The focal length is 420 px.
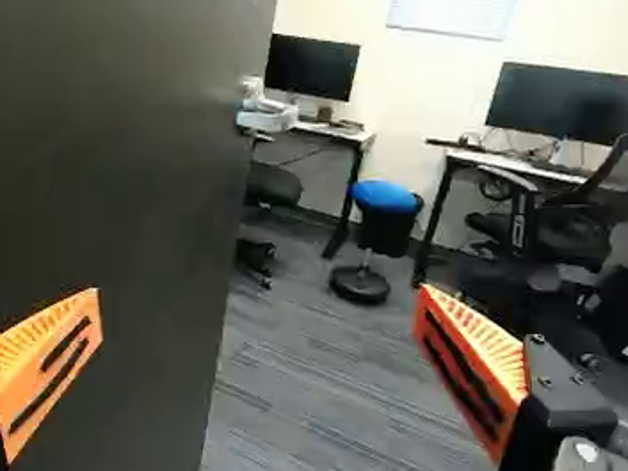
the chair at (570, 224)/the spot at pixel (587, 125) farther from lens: spot at pixel (587, 125)
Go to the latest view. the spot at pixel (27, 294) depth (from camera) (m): 0.25
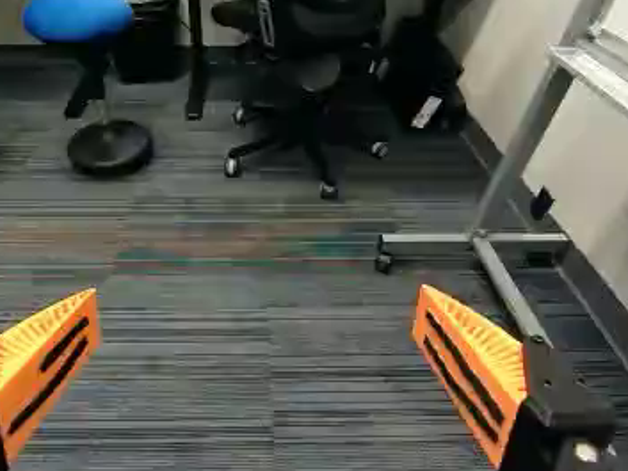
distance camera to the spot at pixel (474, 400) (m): 0.15
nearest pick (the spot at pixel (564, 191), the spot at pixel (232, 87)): spot at pixel (564, 191)
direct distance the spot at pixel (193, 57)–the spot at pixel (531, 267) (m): 1.65
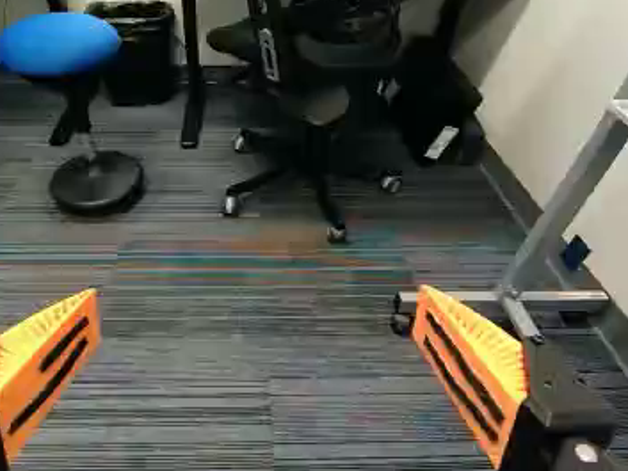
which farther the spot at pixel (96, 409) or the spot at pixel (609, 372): spot at pixel (609, 372)
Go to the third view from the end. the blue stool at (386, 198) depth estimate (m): 2.03
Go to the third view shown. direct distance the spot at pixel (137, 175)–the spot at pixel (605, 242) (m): 1.41
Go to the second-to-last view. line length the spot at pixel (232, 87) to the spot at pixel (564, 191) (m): 1.47
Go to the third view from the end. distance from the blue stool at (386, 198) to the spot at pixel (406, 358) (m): 0.70
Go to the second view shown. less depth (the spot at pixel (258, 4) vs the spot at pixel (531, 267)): spot at pixel (258, 4)
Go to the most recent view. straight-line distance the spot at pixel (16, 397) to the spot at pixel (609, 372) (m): 1.38
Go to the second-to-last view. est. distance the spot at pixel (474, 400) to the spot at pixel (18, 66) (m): 2.69
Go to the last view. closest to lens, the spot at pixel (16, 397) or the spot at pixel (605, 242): spot at pixel (16, 397)
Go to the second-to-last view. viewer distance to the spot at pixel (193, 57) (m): 1.94
